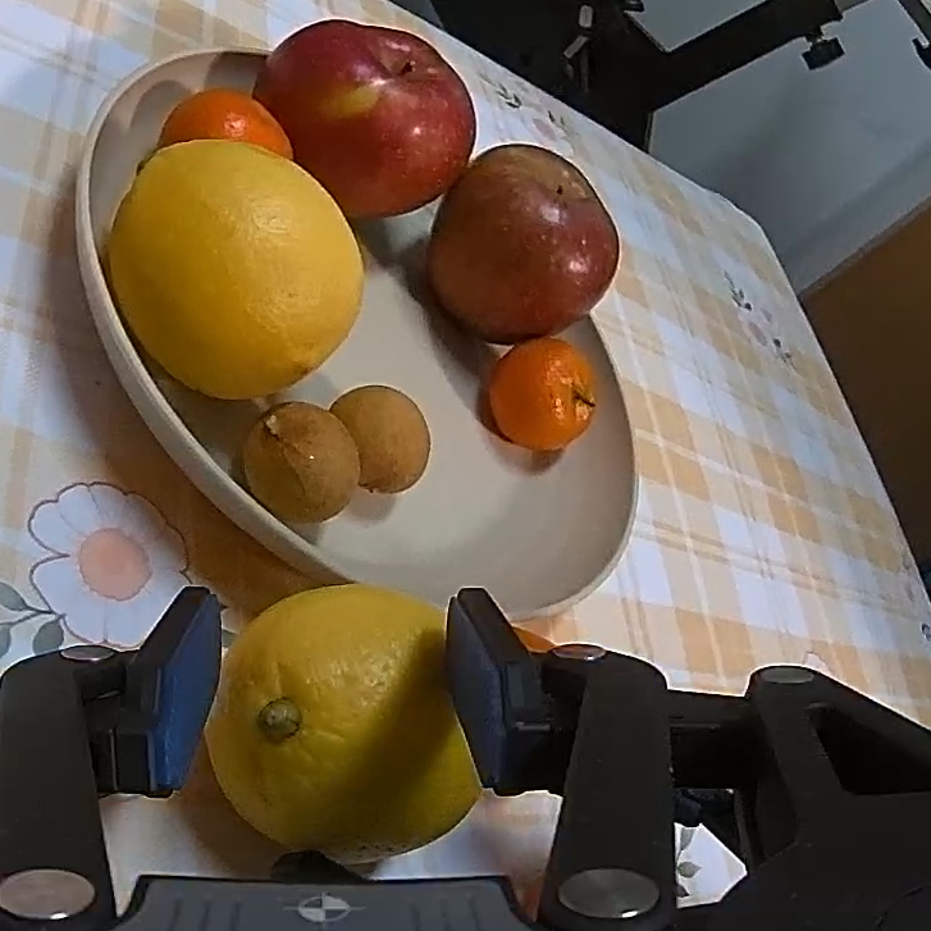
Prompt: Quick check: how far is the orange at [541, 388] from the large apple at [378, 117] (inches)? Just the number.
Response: 3.8

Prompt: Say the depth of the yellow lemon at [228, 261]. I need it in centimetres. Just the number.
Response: 20.4

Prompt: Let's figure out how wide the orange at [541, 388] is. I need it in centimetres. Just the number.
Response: 3.5

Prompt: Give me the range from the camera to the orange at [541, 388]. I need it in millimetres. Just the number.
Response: 291

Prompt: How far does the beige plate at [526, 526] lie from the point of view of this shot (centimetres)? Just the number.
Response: 28.3

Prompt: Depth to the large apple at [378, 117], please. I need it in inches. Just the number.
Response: 10.5

